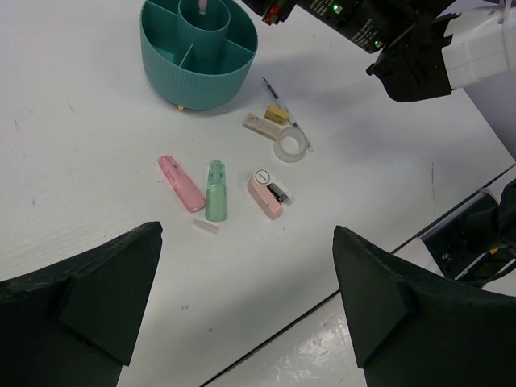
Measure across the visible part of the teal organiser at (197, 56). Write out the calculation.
Actual span ≈ 14.0 cm
Edges: (142, 54), (254, 54)
Span in pixels = 254 - 142 = 112 px
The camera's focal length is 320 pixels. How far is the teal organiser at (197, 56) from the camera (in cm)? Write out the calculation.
Distance = focal length · actual span / span in pixels = 320 · 14.0 / 112 = 40.0 cm
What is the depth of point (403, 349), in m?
0.08
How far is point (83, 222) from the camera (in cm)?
36.9
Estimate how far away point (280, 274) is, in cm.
42.0
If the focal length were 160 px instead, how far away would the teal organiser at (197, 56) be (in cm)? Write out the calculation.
Distance = focal length · actual span / span in pixels = 160 · 14.0 / 112 = 20.0 cm
